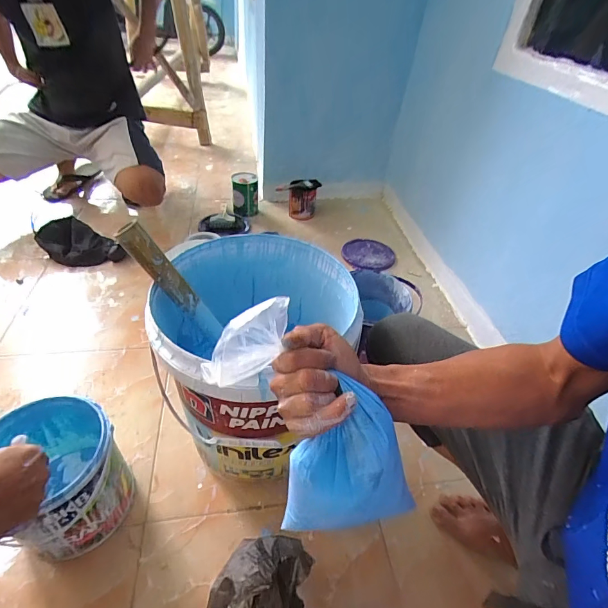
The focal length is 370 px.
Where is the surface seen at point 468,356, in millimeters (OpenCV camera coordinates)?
(182, 58, 407)

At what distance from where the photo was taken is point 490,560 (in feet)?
2.01

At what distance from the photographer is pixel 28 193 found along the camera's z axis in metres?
1.36

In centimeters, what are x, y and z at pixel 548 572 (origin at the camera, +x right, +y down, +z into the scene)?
(25.5, 28.1, 38.6)

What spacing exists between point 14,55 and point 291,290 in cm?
147.0

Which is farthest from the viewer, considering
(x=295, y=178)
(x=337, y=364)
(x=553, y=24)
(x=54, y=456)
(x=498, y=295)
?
(x=295, y=178)

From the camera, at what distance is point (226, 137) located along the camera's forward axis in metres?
2.15

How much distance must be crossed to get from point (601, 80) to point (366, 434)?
761 millimetres

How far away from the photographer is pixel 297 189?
54.75 inches

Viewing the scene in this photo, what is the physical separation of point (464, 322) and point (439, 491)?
1.641 feet

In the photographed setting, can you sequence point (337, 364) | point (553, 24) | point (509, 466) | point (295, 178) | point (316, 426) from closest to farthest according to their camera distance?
point (316, 426), point (337, 364), point (509, 466), point (553, 24), point (295, 178)

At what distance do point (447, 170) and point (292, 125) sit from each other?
0.64 metres

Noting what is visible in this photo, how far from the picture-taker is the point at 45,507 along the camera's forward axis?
47.2 centimetres

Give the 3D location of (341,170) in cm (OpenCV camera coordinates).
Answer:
(15.2, -53.8, 149.1)

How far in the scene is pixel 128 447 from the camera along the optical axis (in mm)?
730

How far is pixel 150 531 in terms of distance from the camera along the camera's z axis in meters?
0.62

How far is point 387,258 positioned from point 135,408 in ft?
2.93

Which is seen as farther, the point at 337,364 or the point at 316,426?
the point at 337,364

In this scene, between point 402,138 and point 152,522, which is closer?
point 152,522

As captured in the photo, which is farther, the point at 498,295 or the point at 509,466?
the point at 498,295

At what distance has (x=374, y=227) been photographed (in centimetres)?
143.8

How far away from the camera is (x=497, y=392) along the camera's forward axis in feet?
1.25

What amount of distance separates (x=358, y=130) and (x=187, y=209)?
2.414ft
